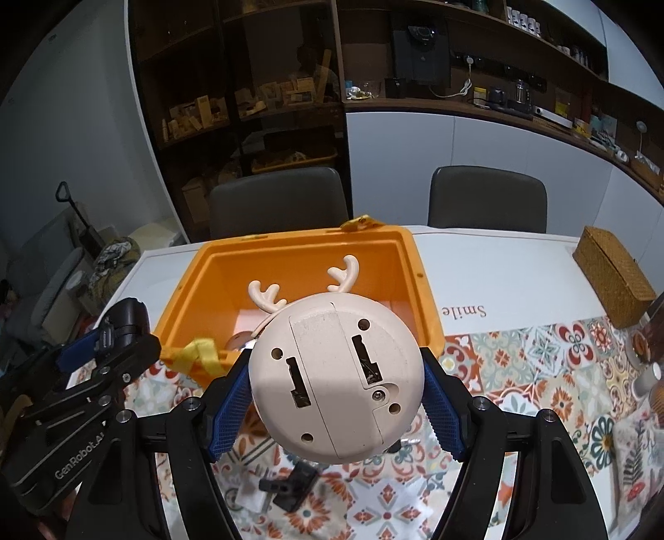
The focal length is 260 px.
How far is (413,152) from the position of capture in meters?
0.802

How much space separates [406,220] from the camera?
1000 mm

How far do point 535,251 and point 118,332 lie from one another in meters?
0.727

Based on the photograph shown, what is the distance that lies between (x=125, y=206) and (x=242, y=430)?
1846 mm

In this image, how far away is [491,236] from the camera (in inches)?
20.65

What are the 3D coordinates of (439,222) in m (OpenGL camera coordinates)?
(0.244, 0.151, -0.556)

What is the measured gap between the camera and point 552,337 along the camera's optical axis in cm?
32.0

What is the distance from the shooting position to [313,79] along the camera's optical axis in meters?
0.786

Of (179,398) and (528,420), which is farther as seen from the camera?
(179,398)

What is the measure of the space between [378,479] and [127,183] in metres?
1.939

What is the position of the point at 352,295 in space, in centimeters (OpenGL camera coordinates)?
(0.7, -0.4, -10.2)

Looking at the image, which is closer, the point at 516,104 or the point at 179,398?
the point at 179,398

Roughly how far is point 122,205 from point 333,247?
185.4cm

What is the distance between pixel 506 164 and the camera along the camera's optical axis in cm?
79.2

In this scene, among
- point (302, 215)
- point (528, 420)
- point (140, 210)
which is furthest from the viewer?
point (140, 210)

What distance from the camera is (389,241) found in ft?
1.051

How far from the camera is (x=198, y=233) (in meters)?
1.183

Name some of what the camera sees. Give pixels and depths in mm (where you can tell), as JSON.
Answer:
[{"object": "round cream deer-shaped toy", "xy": [336, 378], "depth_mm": 89}, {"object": "patterned tile cloth", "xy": [540, 374], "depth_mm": 283}, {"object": "woven basket", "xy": [614, 270]}, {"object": "yellow strap", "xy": [199, 353], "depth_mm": 200}]
